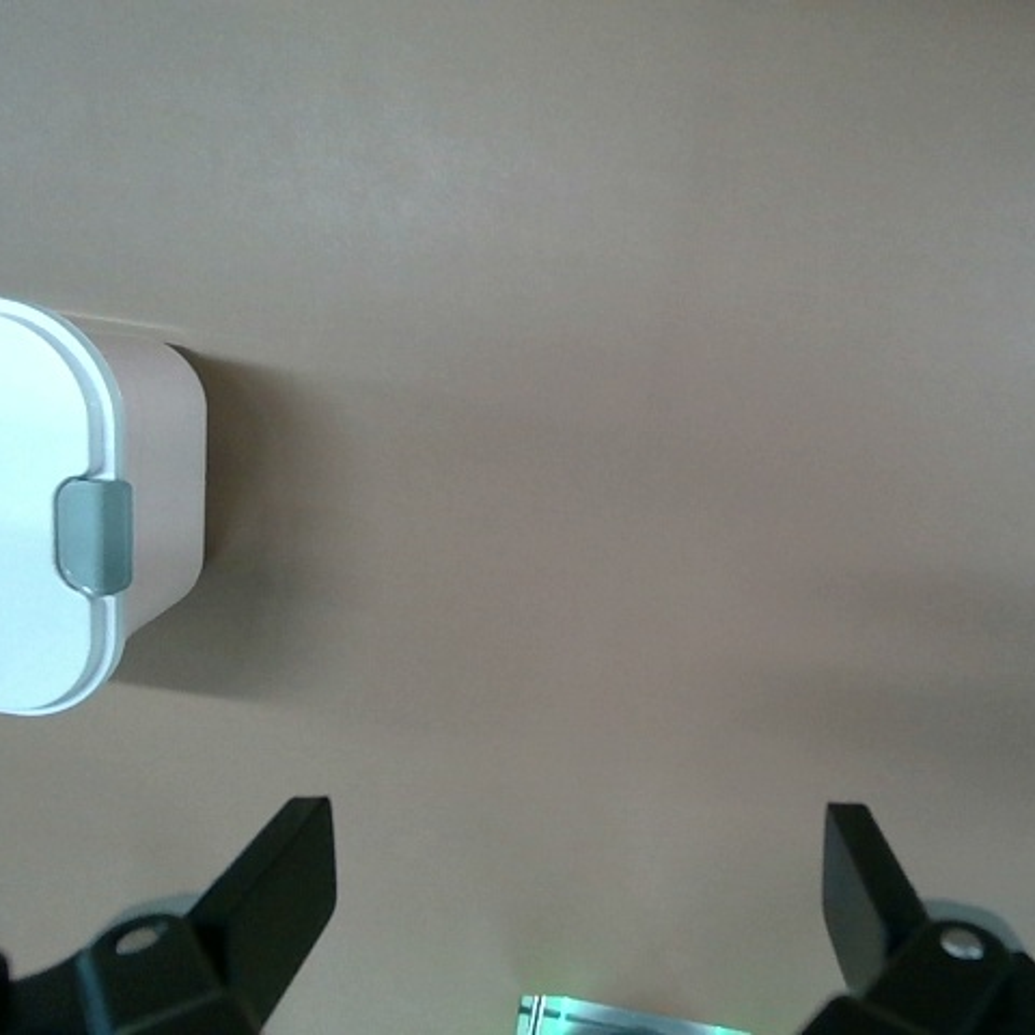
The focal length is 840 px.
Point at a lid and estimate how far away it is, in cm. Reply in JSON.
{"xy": [42, 537], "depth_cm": 45.2}
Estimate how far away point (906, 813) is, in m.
0.630
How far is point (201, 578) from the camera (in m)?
0.621
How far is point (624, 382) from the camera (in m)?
0.574
